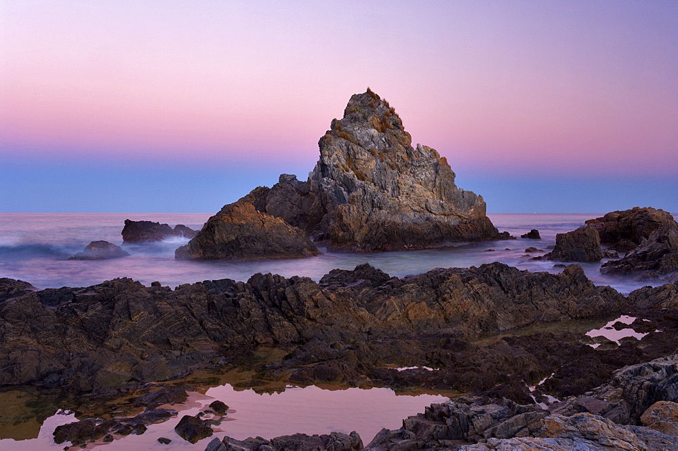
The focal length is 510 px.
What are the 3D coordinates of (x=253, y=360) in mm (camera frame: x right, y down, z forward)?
(-1544, 2429, 9109)

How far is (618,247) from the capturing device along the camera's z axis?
95.9 feet

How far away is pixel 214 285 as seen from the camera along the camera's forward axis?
11.8m

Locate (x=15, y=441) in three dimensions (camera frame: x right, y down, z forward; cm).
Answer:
(-385, 257, 604)

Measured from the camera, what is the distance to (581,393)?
268 inches

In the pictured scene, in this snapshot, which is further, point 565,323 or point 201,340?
point 565,323

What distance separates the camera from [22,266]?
26.0 m

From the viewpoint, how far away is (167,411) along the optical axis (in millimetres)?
6586

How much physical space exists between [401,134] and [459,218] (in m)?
8.57

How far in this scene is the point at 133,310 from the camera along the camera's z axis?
31.7 ft

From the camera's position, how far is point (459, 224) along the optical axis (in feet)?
120

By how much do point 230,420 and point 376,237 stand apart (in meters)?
26.8

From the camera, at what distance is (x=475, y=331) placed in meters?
11.1

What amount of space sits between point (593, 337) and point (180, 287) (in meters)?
8.88

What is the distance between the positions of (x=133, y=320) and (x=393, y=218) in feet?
85.4

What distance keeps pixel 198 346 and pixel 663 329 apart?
9511 mm

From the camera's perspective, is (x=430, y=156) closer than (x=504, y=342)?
No

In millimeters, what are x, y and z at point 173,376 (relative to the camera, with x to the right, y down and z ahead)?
(-2670, 2424, 8148)

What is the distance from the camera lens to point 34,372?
25.8 ft

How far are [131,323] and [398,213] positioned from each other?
87.9 ft

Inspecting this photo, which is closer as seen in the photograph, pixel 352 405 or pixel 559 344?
pixel 352 405

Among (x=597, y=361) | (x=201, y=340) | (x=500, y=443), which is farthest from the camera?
(x=201, y=340)

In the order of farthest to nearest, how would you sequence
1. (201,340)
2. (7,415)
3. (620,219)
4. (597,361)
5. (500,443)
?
(620,219), (201,340), (597,361), (7,415), (500,443)
